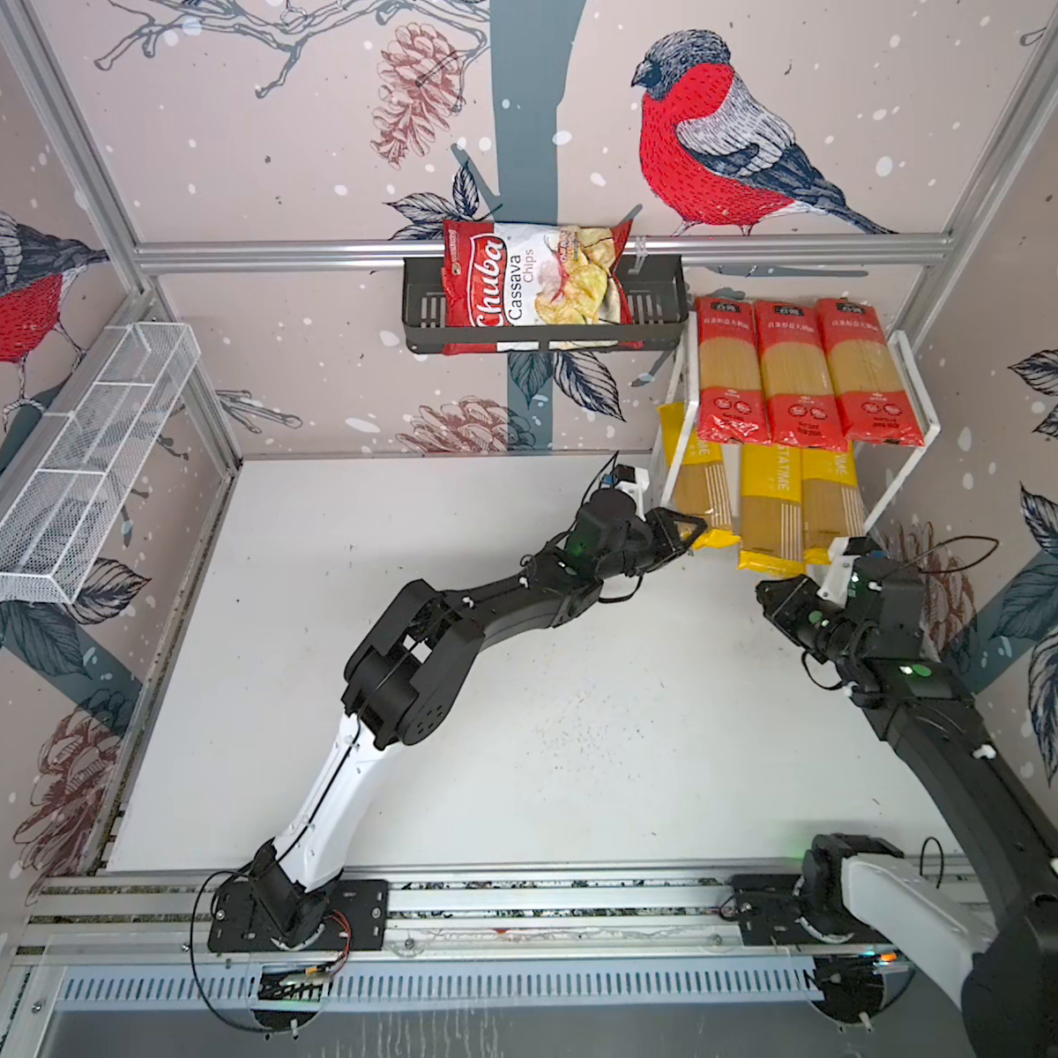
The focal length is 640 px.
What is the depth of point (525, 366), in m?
1.142
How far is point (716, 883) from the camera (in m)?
0.776
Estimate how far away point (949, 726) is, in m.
0.534
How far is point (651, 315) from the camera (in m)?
0.956
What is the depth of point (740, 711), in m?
0.907
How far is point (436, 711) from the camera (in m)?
0.588
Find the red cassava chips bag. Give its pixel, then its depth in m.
(559, 274), 0.888 m
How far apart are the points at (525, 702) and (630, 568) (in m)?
0.260
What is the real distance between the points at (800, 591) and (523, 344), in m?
0.488
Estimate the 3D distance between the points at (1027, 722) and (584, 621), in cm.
60.4
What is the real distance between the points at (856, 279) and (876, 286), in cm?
3.3
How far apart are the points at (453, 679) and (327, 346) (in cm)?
72.8
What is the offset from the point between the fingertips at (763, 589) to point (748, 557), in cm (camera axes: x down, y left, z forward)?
-4.0, 1.2, 1.6
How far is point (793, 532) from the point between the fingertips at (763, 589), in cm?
10.4
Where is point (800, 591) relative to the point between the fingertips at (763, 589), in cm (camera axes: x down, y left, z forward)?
-1.2, 0.1, -10.9
